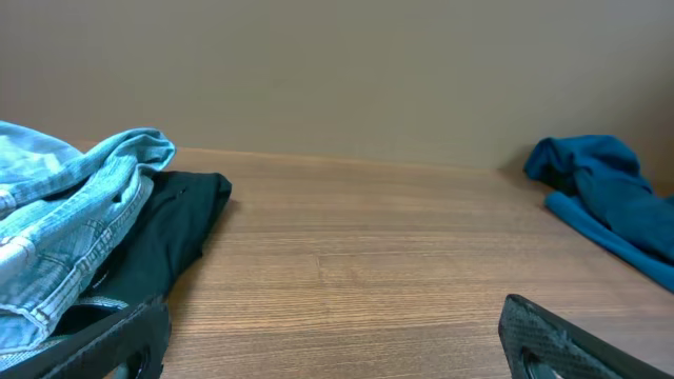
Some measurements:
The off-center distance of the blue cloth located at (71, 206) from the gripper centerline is 20.3 centimeters to the left.
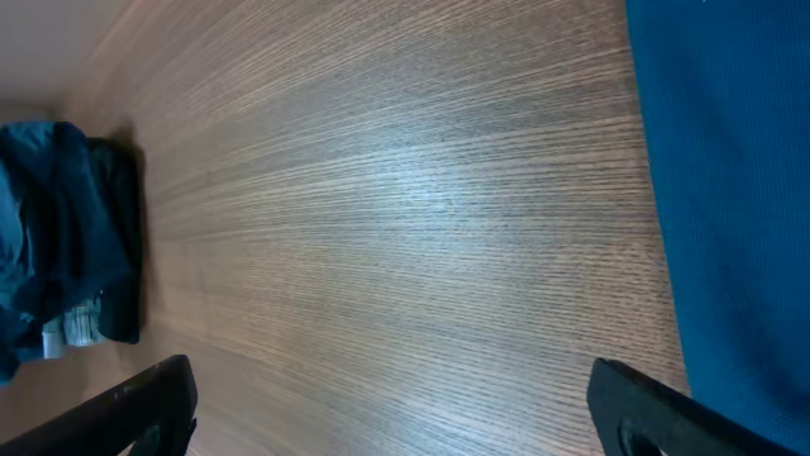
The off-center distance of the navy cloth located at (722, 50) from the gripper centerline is 9.7 centimeters to the right.
